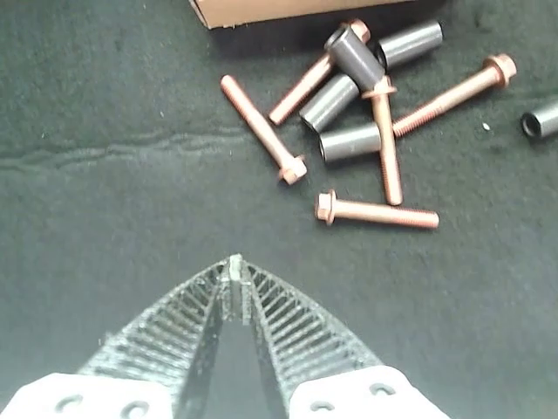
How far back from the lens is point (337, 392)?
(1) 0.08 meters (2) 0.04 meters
(1) 0.08 meters
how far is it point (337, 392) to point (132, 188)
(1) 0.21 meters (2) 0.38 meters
(1) 0.21 meters
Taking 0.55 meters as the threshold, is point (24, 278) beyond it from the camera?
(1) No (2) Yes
(1) No
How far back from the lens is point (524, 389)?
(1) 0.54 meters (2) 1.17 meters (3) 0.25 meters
(3) 0.25 meters
